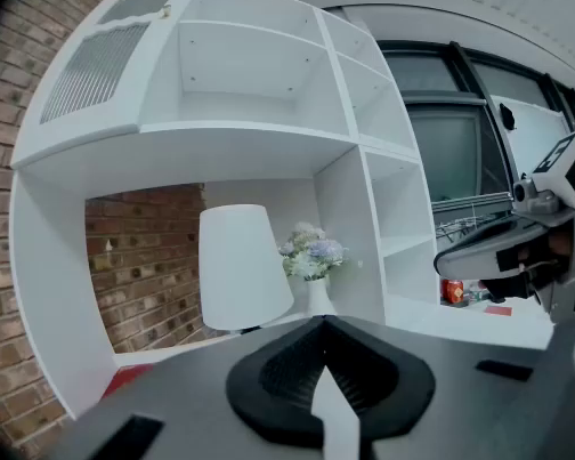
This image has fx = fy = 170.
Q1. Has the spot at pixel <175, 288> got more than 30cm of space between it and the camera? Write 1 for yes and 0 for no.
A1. 1

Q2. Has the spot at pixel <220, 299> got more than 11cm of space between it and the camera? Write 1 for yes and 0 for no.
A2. 1

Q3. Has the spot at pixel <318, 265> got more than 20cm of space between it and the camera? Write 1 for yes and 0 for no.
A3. 1

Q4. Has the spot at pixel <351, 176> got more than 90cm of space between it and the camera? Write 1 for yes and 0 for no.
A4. 0

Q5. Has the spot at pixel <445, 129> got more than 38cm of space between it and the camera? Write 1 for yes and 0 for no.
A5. 1

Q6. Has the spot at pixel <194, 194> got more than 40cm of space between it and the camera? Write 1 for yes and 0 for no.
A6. 1

